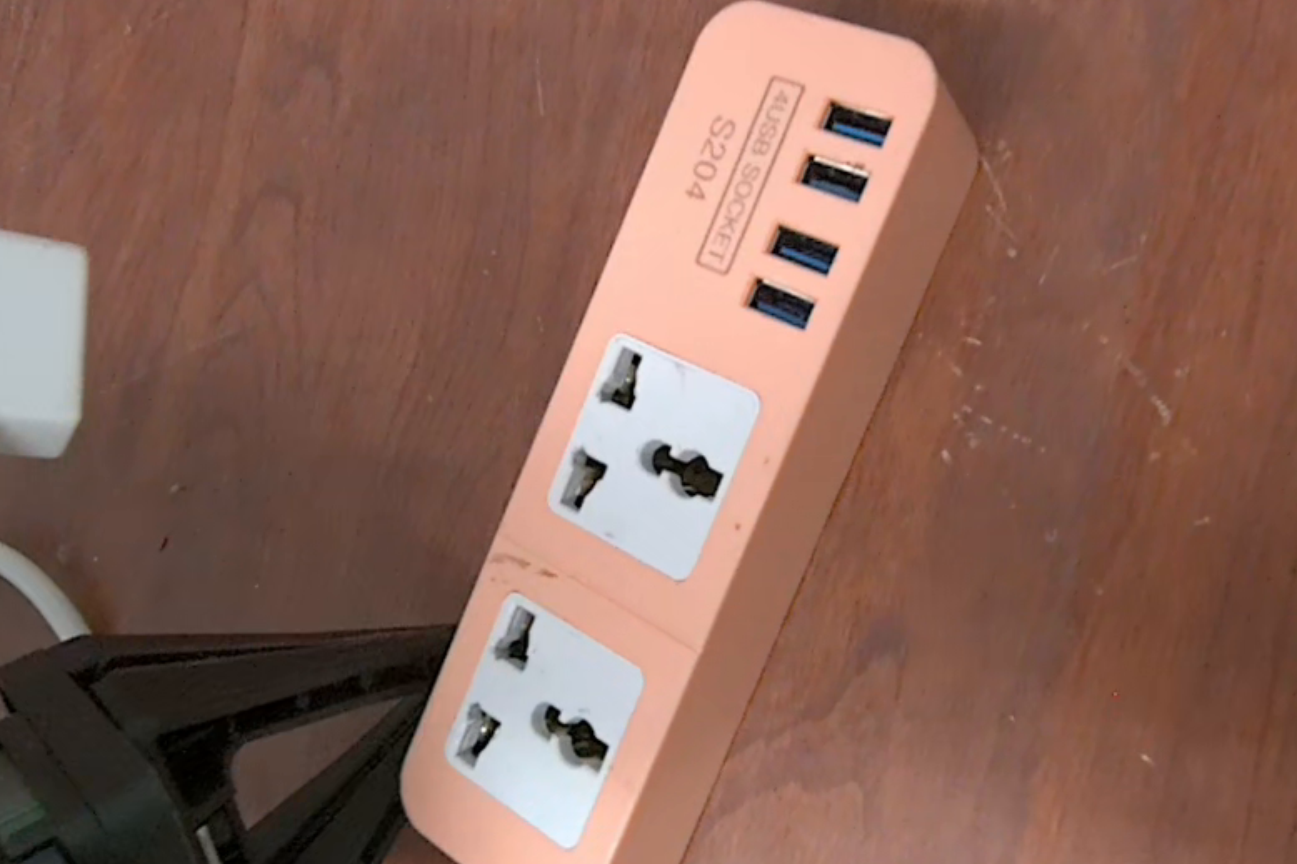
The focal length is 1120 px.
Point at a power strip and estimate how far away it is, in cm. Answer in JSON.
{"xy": [819, 155], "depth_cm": 19.6}
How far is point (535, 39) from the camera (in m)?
0.267
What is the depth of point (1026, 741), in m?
0.199
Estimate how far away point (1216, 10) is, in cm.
20.0
